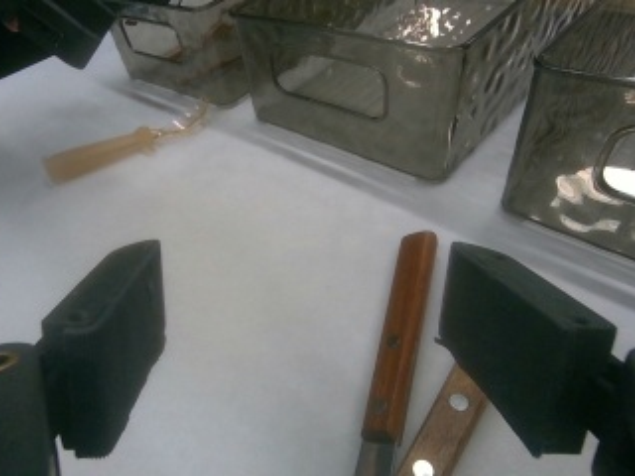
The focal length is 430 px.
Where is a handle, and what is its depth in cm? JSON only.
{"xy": [385, 415], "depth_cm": 14.5}
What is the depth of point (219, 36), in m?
0.30
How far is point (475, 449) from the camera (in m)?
0.15
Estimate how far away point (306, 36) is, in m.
0.23
